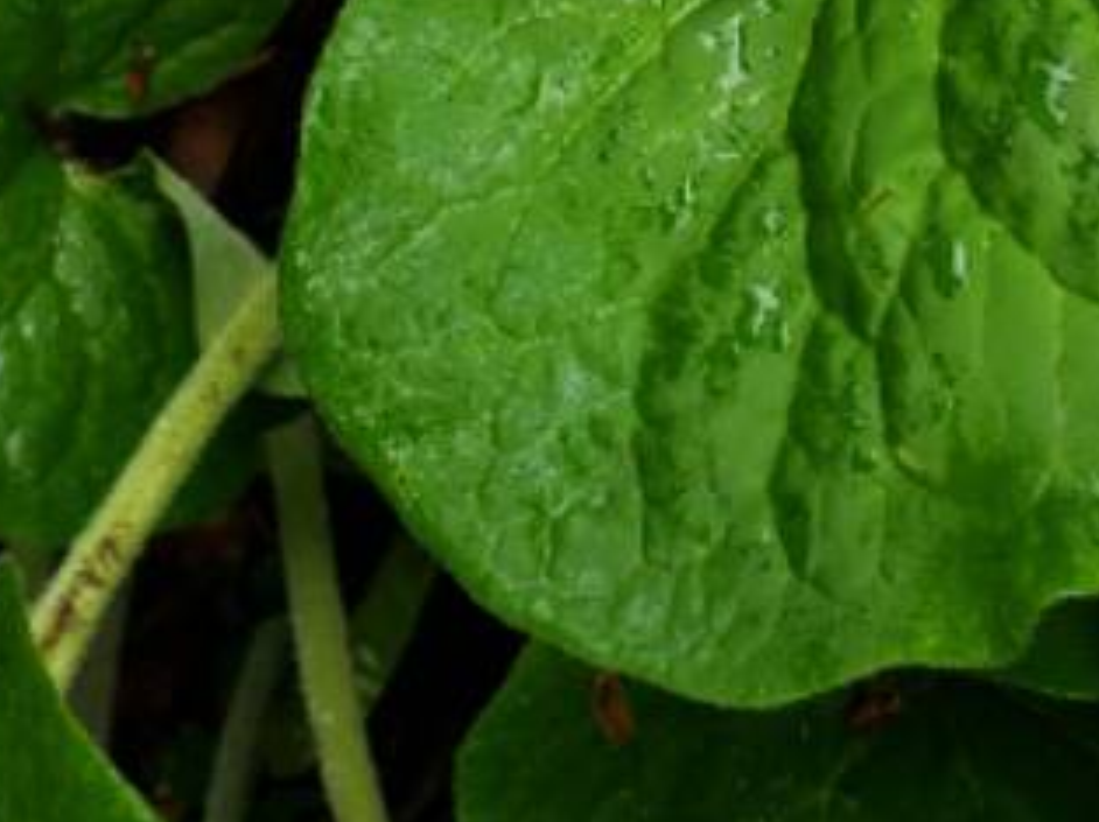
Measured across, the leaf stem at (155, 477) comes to 5 mm.
